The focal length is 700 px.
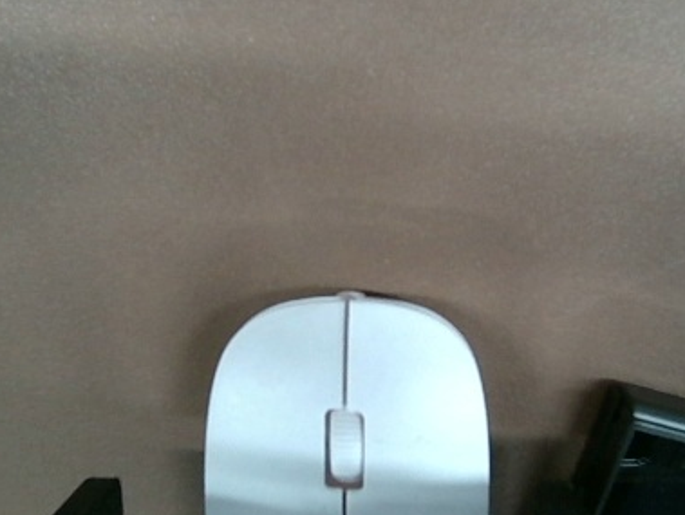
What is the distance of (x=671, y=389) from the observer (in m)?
0.146

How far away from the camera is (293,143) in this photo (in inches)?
5.52

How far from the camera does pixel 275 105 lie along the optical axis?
13.9 cm

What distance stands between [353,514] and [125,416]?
0.057 meters

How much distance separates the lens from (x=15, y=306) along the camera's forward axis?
15.4 centimetres

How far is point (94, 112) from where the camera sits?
14.2 centimetres

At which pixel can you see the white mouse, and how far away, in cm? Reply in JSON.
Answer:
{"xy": [346, 496], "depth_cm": 13.5}

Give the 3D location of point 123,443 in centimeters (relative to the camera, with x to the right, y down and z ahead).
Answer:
(-4.9, 4.2, 16.0)

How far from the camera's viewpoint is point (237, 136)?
0.141m

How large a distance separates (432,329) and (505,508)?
53 millimetres

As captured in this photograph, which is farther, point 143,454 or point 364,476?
point 143,454

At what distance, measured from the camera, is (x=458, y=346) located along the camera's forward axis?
133 mm

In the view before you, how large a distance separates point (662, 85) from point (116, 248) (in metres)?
0.114

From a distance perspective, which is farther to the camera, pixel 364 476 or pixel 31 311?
pixel 31 311

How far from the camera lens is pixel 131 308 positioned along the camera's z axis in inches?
5.99

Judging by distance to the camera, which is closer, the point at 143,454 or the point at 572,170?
the point at 572,170

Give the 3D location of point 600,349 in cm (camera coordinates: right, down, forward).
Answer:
(5.4, 1.9, 14.5)

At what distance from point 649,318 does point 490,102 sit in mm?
56
